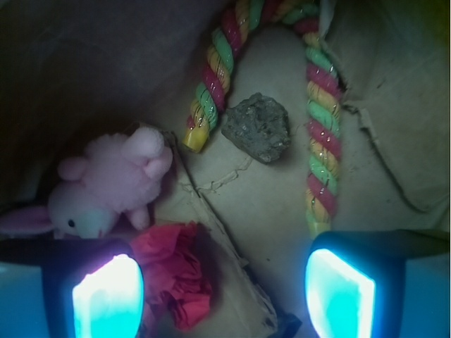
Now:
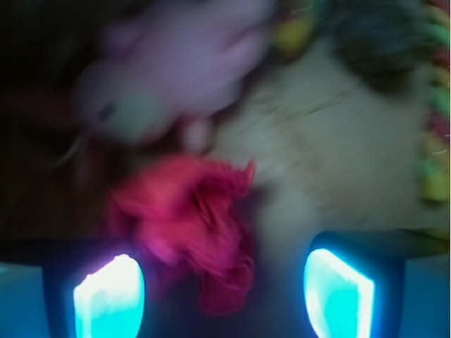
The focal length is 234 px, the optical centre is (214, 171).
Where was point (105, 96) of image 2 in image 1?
[68, 212]
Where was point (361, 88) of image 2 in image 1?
[254, 163]
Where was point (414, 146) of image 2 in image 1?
[299, 199]
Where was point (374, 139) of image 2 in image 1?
[268, 199]
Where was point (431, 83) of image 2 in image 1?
[307, 149]
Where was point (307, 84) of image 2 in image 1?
[214, 166]
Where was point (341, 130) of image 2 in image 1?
[243, 196]
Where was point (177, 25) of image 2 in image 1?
[107, 159]
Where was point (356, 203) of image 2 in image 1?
[263, 247]
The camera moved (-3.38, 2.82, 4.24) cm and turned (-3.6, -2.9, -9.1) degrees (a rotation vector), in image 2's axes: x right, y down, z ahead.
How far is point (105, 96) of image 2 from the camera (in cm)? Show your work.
In image 1: (68, 212)
Lens distortion: too large to triangulate
Estimated depth ≈ 8.0 cm
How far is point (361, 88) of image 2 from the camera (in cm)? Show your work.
In image 1: (254, 163)
Lens distortion: too large to triangulate
Estimated depth ≈ 10.2 cm
